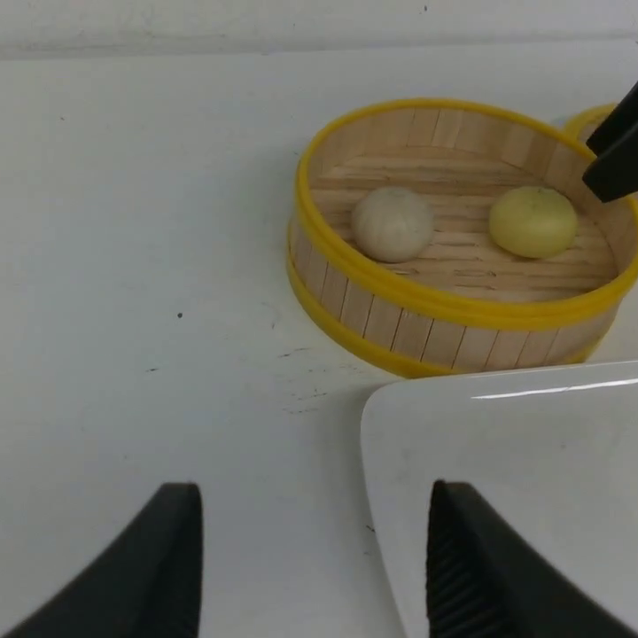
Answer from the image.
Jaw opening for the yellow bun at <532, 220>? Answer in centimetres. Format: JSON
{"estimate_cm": 5.5}

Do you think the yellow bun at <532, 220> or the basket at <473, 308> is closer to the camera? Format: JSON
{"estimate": "basket"}

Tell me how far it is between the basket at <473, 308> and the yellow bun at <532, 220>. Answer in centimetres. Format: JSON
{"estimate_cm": 11.0}

